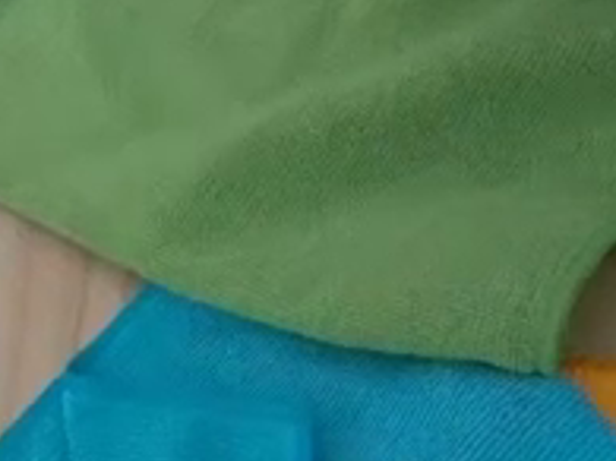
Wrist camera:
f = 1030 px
For the spot at pixel x=604, y=266 versus the spot at pixel x=143, y=4, the deeper object is the spot at pixel x=143, y=4.
The picture puts the spot at pixel x=127, y=269 at a depth of 34.2 centimetres.
Taking depth into account, the spot at pixel x=102, y=105 and the spot at pixel x=311, y=415 are 15.1 centimetres apart.
The Euclidean distance from the spot at pixel x=213, y=320 to the spot at pixel x=71, y=424 measures 5.3 centimetres.
The camera depth at the spot at pixel x=311, y=415 is 28.4 centimetres.
Of the spot at pixel x=102, y=105 and the spot at pixel x=213, y=320, the one nearer the lens is the spot at pixel x=213, y=320.
The spot at pixel x=143, y=4 and the spot at pixel x=604, y=266 sit about 20.4 centimetres from each other.
The z-distance from the camera to the spot at pixel x=71, y=424 is 30.2 centimetres.
